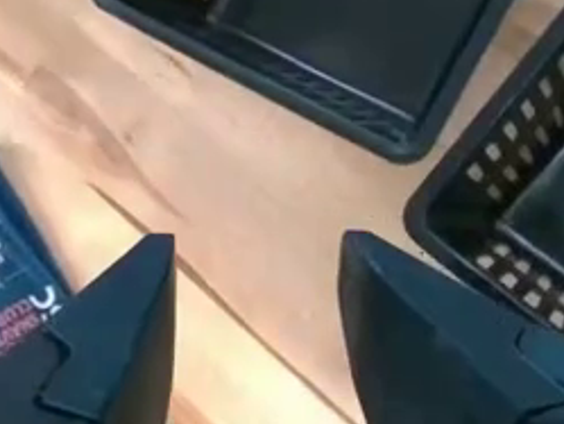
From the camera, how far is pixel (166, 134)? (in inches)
10.4in
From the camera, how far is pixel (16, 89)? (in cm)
28.5cm
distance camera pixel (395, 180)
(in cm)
24.0cm
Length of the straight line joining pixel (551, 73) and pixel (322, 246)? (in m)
0.091m
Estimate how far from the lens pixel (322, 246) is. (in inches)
9.7in
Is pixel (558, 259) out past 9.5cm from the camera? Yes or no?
yes
